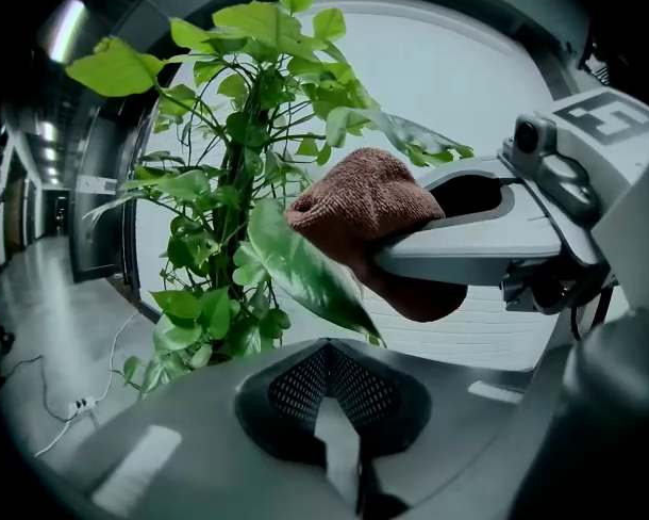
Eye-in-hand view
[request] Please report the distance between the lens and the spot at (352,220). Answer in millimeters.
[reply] Roughly 81 millimeters.
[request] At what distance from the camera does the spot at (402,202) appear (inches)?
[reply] Roughly 3.4 inches.
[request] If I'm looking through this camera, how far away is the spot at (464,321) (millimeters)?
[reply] Roughly 638 millimeters.
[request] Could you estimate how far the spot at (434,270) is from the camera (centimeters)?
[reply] Roughly 9.1 centimeters.
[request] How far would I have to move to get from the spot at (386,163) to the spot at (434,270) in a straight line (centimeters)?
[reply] Roughly 7.3 centimeters.
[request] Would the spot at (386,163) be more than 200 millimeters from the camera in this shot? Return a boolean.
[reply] False
